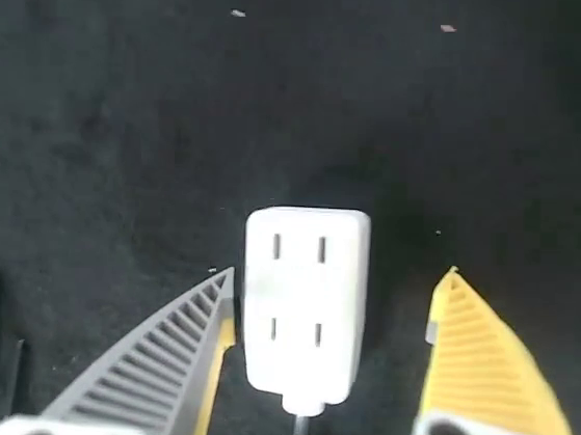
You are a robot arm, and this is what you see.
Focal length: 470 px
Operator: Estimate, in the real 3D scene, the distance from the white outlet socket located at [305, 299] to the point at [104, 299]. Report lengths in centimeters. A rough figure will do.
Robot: About 8 cm
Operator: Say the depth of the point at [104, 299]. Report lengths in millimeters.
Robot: About 164 mm
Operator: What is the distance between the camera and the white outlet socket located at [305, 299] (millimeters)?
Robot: About 116 mm
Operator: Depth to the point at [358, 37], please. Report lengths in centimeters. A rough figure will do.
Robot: About 14 cm
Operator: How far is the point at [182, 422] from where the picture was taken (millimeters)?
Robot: About 84 mm
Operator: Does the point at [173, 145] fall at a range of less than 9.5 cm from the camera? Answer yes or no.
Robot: No
